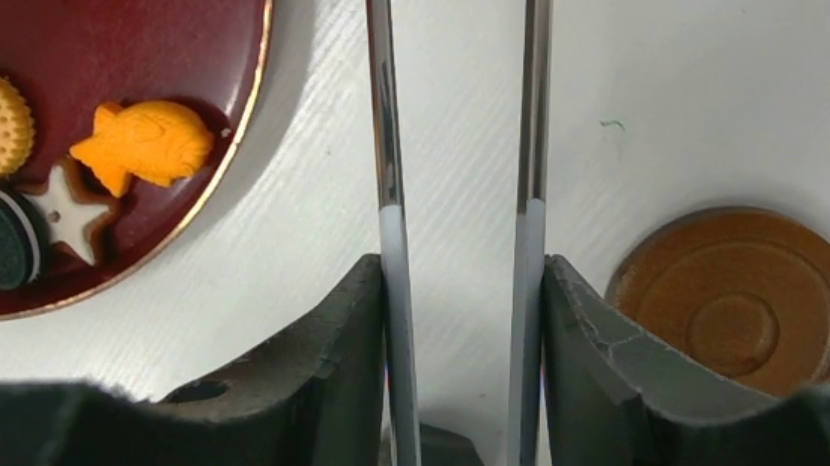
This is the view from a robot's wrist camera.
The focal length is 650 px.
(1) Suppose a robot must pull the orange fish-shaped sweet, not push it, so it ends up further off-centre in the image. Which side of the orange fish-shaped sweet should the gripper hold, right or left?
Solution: Left
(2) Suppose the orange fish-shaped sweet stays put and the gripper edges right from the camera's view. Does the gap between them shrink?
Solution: No
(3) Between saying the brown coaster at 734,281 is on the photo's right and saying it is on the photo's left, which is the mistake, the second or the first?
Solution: The second
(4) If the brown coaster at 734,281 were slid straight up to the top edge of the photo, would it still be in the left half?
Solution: No
